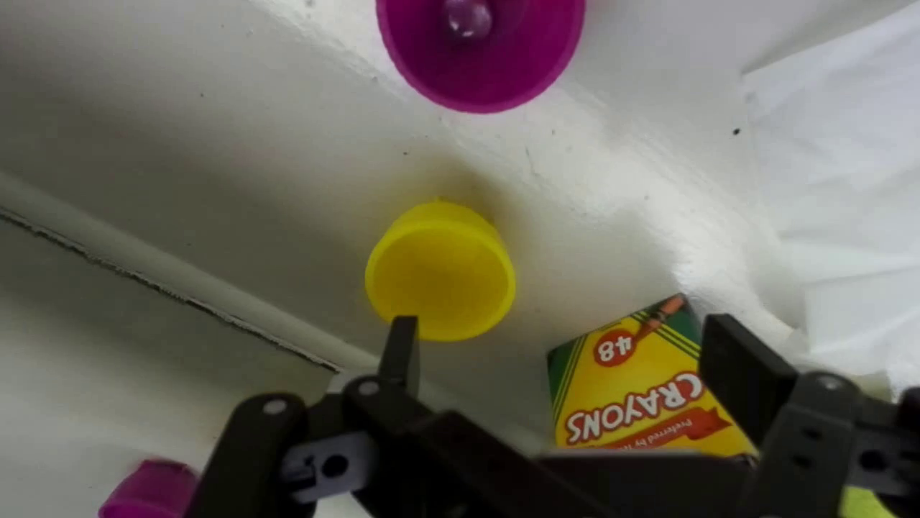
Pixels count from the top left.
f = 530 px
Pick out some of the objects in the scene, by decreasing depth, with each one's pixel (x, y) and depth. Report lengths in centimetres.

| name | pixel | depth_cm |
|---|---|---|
| crayon box | [632, 382] | 22.4 |
| yellow plastic cup | [441, 263] | 20.4 |
| white paper towel | [836, 124] | 19.0 |
| magenta plastic cup | [473, 56] | 17.3 |

